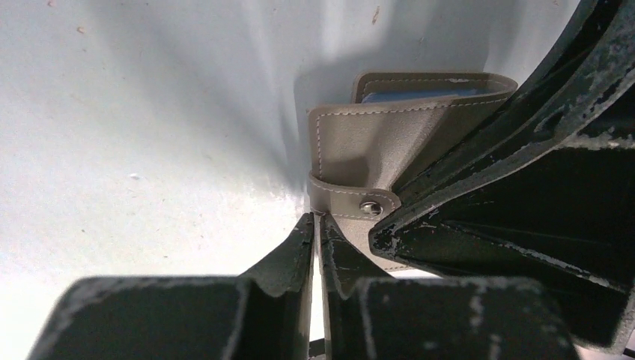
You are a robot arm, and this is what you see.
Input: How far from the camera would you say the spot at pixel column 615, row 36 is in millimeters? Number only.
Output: 67
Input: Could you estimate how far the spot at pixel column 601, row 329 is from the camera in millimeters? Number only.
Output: 87
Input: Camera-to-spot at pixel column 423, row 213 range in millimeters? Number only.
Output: 114
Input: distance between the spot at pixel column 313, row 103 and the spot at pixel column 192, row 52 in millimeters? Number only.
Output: 47
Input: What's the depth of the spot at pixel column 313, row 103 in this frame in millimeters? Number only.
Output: 128
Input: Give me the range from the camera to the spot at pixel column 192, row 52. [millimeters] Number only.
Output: 107
